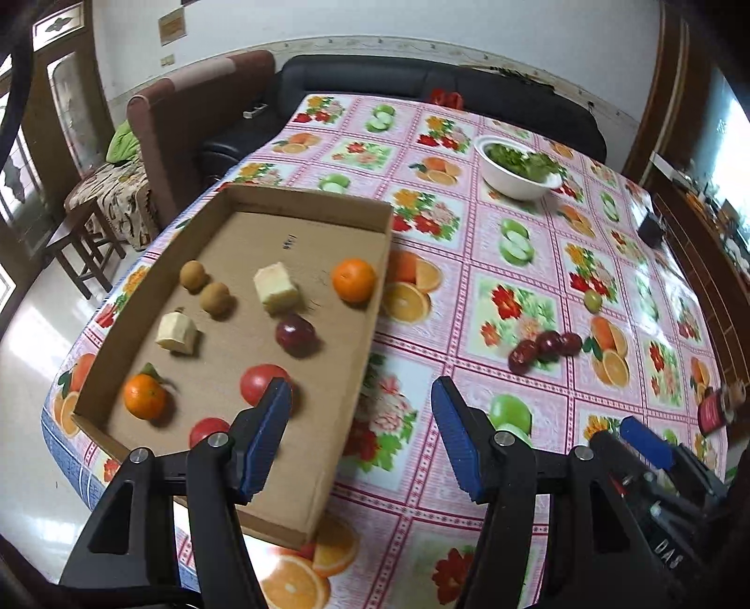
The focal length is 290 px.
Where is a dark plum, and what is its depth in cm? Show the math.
Pixel: (296, 334)
Edge pixels: (280, 320), (313, 353)
Apparent span = sqrt((313 - 280)^2 + (353 - 320)^2) = 47 px
Physical span: about 3.6 cm
Distance from the camera = focal length * physical span / apparent span = 290 * 3.6 / 47 = 22.2 cm
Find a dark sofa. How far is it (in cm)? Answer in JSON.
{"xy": [375, 75], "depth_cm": 110.9}
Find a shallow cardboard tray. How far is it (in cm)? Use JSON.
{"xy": [300, 525], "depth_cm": 14.2}
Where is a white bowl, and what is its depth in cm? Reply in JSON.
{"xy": [516, 181], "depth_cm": 32.3}
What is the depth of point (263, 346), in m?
0.217
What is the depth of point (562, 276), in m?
0.286
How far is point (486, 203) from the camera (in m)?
0.355
